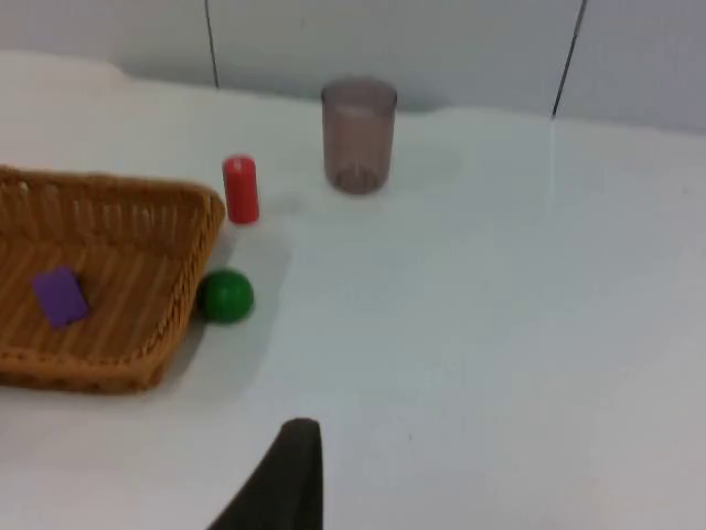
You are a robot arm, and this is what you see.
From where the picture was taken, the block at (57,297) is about 20.3 in away.
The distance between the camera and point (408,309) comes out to 21.6 in.
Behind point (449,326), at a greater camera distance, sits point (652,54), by 6.5 in.
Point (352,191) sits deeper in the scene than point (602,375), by 5.9 in.
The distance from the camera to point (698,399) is 19.3 in.
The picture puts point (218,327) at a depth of 20.9 in.
